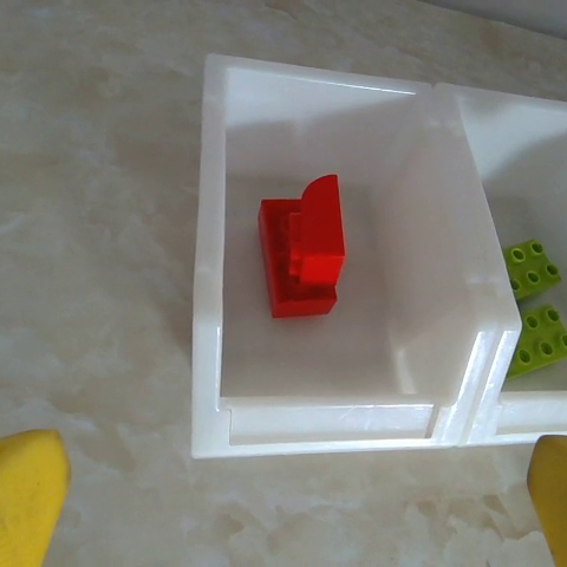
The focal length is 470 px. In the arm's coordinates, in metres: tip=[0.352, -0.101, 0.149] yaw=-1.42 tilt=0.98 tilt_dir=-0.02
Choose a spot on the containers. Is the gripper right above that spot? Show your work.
Containers: at (208, 236)
Where the gripper would land: (224, 503)
Gap right in the image ≈ -0.022 m
Gap up in the image ≈ 0.088 m
Image right, in the arm's axes = (cos(yaw), sin(yaw)) = (cos(-1.42), sin(-1.42)) = (0.150, -0.989)
Image up, in the arm's axes = (-sin(yaw), cos(yaw)) = (0.989, 0.150)
Move = gap right × image right + gap up × image up = -0.022 × (0.150, -0.989) + 0.088 × (0.989, 0.150) = (0.084, 0.035) m
Goal = tip + move = (0.352, -0.101) + (0.084, 0.035) = (0.436, -0.066) m
Distance to move = √(0.084² + 0.035²) = 0.091 m
Lined up (within 0.02 m)? 0.091 ≥ 0.02, so no
